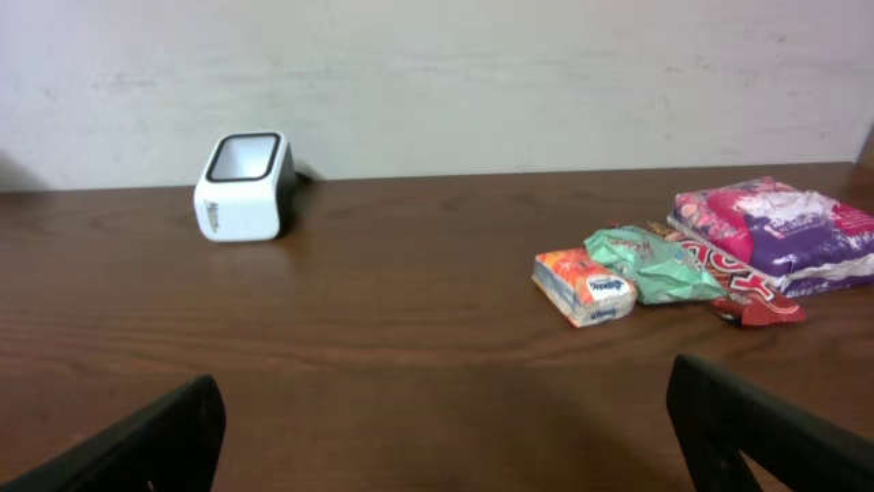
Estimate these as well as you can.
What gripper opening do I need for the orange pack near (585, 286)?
Around 5.0 cm across.
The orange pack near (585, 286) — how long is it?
Roughly 8.1 cm at its longest.
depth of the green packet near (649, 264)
35.0 cm.
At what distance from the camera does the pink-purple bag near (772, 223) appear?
Approximately 35.9 cm.
